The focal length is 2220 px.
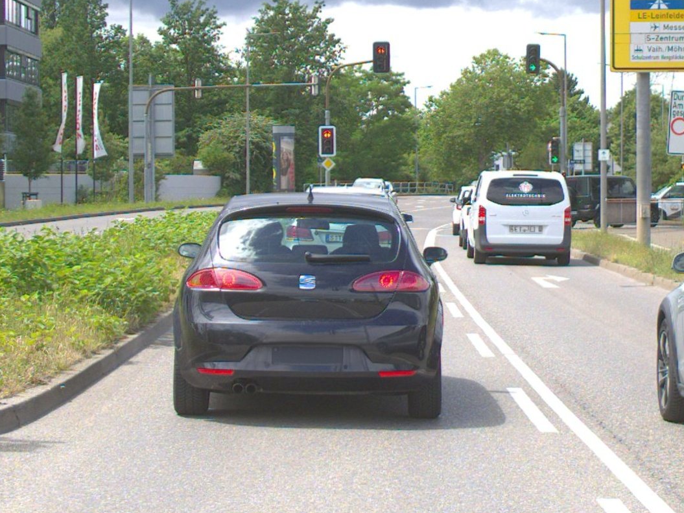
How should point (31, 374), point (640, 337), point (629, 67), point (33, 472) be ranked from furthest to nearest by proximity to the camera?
point (629, 67)
point (640, 337)
point (31, 374)
point (33, 472)

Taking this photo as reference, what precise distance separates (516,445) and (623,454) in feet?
2.24

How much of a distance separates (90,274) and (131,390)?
4.07m

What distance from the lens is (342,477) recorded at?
11.6 meters

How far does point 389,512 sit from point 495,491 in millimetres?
896

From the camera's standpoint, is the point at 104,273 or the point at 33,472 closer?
the point at 33,472

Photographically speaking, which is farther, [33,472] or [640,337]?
[640,337]

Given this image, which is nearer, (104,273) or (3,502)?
(3,502)

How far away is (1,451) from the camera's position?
40.8 feet

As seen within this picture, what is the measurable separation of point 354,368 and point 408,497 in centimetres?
263

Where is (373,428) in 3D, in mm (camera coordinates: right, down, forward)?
(196, 1076, 14014)

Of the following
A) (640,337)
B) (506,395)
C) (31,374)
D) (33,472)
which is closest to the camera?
(33,472)

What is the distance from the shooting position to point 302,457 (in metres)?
12.4

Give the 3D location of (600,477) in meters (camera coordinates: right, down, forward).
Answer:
(1.36, 1.15, 11.69)

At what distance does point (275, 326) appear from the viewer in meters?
13.3

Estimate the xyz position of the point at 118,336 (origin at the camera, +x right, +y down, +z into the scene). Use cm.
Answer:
(-182, 65, 1815)

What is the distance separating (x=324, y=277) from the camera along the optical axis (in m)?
13.4

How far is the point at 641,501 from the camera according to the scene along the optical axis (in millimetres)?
10847

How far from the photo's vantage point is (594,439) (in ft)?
44.2

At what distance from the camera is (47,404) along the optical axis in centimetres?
1377

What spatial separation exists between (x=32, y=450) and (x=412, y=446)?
221 centimetres

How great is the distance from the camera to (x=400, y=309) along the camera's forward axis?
13550mm

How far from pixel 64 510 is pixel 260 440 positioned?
3.02 m
